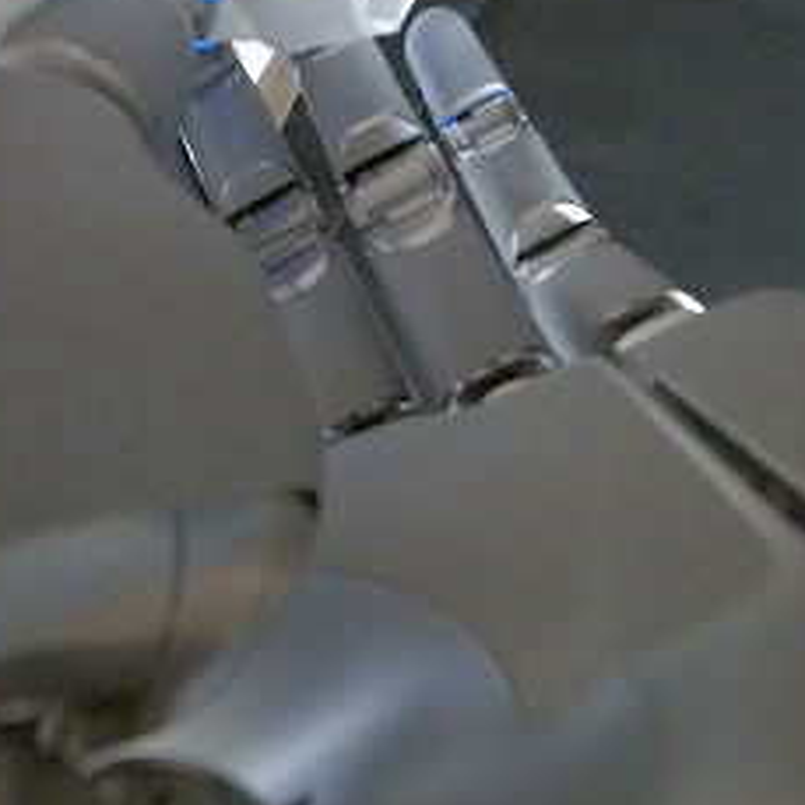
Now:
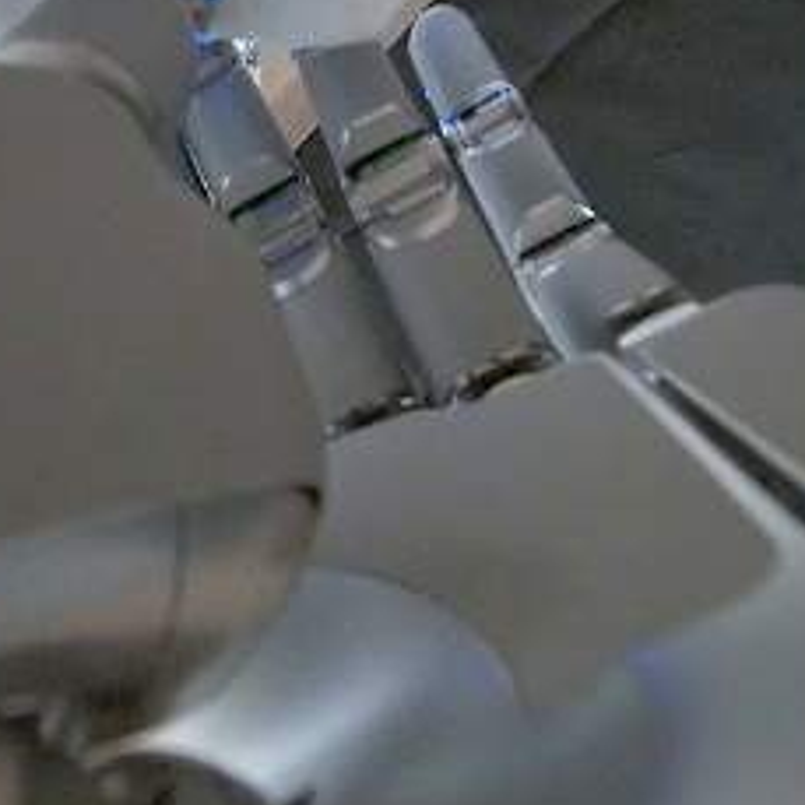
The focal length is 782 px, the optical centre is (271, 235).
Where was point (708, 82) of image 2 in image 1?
[574, 72]
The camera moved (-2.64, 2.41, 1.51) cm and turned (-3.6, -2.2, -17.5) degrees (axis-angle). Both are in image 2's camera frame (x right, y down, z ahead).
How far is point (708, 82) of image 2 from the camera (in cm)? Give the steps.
Same point in image 1: (574, 72)
Lens distortion: small, but non-square pixels can throw off triangulation
Depth by eye ≈ 46.7 cm
